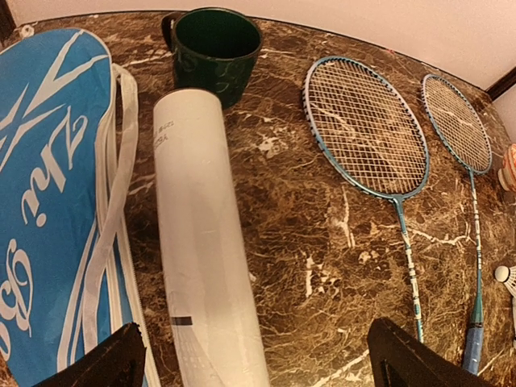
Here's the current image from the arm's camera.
Operator: The small dark cup: which way does the blue racket bag seen at (68, 292) have to move to get there, right or left?
Robot: right
Operator: Would the fingertips overshoot the level of the small dark cup were the gripper moved 350 mm forward along its axis?
Robot: Yes.
Operator: Looking at the blue racket bag seen at (68, 292), would the small dark cup have to come closer to the camera or go farther from it to end up there?
Robot: closer
Operator: The small dark cup won't move. To reach it, does the blue racket bag seen at (68, 292) go up or down in the image?
Robot: up
